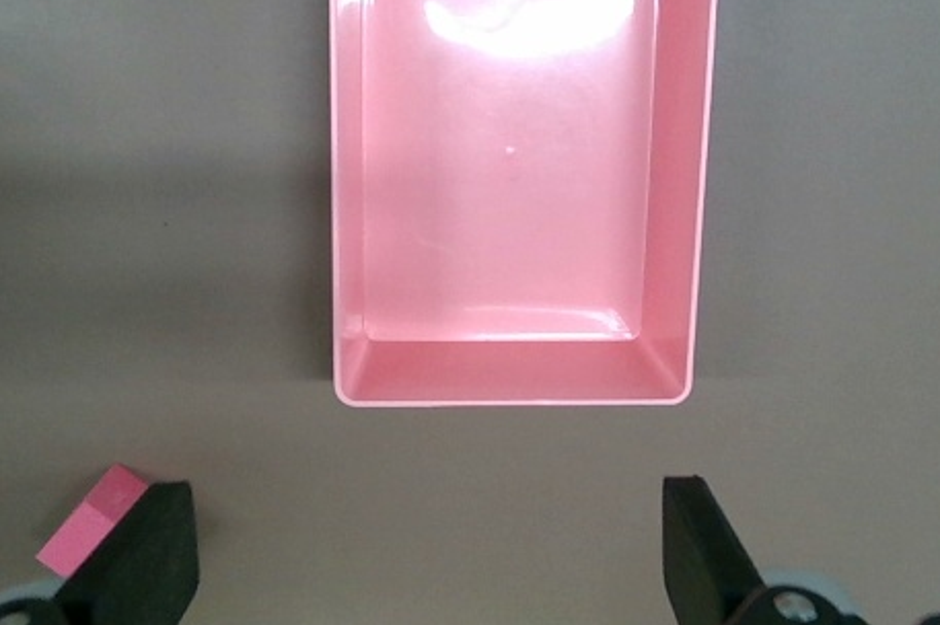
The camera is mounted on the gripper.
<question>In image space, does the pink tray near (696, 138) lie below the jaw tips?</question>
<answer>No.</answer>
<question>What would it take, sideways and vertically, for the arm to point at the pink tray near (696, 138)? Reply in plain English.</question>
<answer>I'd say 15.6 centimetres to the right and 5.8 centimetres up.</answer>
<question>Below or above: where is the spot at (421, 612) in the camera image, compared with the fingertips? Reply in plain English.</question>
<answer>In the camera image, the spot at (421, 612) is below the fingertips.</answer>
